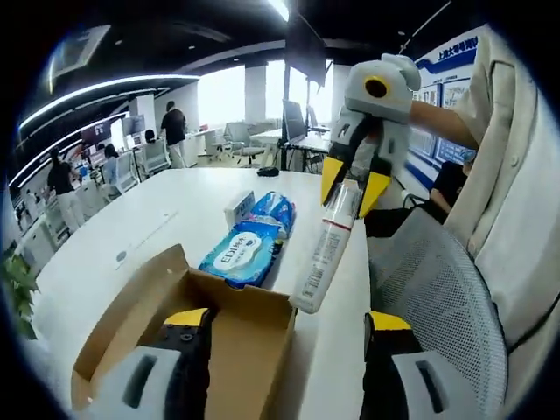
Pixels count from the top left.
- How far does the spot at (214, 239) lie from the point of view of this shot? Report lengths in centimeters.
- ~42.1 cm
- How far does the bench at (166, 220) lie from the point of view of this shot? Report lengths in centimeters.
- ~49.1 cm
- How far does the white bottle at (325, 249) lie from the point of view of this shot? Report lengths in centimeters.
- ~15.0 cm
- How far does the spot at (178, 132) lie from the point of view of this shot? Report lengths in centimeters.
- ~240.2 cm
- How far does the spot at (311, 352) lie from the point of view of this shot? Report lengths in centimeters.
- ~21.8 cm
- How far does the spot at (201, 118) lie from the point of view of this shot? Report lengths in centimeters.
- ~397.0 cm
